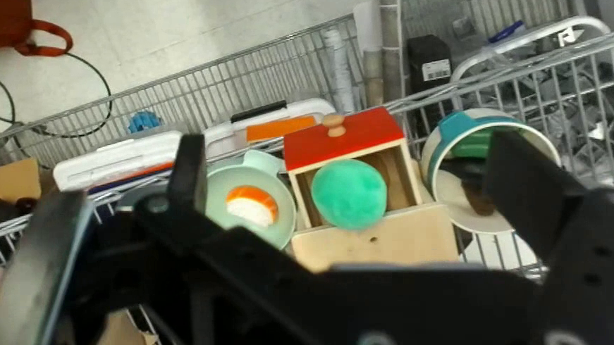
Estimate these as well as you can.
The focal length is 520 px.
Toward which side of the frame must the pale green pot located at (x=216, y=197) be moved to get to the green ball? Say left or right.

Right.

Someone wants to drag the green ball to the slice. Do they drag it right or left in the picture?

Left.

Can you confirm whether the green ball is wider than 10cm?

No.

